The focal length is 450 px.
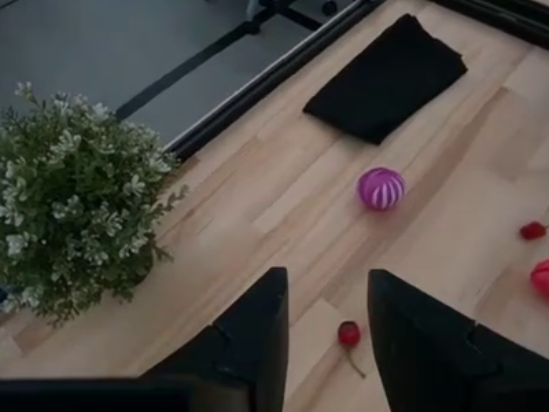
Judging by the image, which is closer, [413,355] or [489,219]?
[413,355]

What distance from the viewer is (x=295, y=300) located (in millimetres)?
472

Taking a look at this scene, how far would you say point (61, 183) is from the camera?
339 mm

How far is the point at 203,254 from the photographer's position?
1.666 ft

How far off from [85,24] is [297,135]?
204.0cm

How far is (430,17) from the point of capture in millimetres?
731

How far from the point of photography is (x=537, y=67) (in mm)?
652

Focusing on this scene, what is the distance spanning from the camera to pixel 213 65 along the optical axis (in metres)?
1.989

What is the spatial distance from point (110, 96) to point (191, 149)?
59.13 inches

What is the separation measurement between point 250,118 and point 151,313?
0.295 metres

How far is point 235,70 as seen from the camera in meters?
1.961

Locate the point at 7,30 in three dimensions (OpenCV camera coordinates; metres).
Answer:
(-1.305, -0.855, 2.209)

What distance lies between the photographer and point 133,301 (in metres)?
0.481

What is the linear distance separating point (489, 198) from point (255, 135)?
0.307m

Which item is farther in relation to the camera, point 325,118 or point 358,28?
point 358,28

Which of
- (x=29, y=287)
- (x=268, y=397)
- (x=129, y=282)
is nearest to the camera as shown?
(x=268, y=397)

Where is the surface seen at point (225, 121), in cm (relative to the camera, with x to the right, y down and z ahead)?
(-6.6, -11.5, 61.1)

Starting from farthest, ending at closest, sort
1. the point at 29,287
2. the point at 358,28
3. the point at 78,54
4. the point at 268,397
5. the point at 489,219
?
the point at 78,54
the point at 358,28
the point at 489,219
the point at 29,287
the point at 268,397

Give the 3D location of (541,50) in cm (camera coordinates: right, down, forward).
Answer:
(41.1, -24.0, 67.3)

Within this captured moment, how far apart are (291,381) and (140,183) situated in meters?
0.235

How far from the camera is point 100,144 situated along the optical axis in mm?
340

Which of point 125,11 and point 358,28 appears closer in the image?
point 358,28

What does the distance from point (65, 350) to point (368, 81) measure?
0.506 meters
